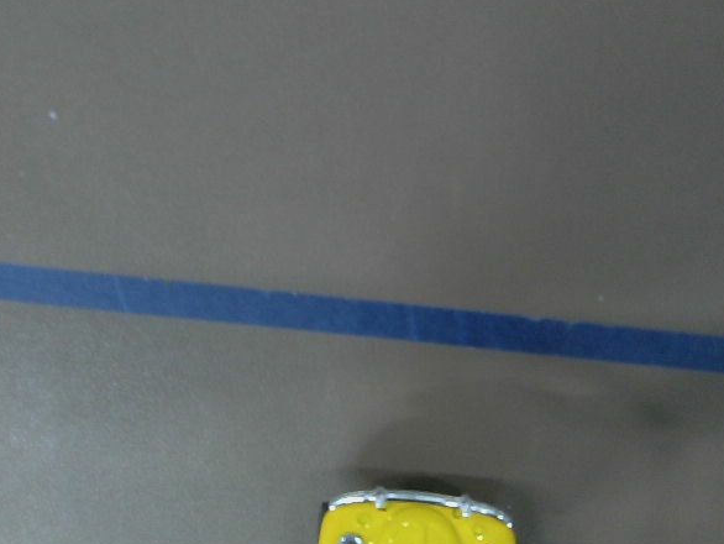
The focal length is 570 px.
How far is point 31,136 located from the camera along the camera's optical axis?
0.13 metres

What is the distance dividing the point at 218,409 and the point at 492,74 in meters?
0.11

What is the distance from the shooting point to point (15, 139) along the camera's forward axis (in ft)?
0.42

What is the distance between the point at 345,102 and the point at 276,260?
0.129 ft

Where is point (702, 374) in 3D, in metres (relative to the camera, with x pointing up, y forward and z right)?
(-0.025, 0.140, 0.084)

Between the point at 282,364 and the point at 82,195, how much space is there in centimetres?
6.1

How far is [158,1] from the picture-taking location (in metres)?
0.11

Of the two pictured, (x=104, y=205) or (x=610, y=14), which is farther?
(x=104, y=205)

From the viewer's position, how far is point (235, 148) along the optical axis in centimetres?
12.5

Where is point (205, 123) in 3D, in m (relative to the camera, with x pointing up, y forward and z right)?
(0.032, 0.123, -0.033)

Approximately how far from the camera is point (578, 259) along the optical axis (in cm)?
13.1

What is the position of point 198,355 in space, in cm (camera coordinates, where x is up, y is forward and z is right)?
(-2.1, 14.5, -4.1)

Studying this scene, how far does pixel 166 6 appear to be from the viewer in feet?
0.38

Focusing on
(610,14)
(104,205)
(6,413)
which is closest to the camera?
(610,14)

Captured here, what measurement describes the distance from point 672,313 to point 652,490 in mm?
54

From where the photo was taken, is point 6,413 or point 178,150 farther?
point 6,413

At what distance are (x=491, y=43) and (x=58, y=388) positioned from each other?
135 millimetres

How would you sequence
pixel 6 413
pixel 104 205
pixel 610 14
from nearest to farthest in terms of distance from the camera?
pixel 610 14 → pixel 104 205 → pixel 6 413

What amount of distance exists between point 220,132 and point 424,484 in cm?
10.6

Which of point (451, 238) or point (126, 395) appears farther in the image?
point (126, 395)

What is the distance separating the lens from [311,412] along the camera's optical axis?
150 mm

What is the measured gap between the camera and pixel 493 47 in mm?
115

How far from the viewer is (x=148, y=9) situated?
0.12 metres
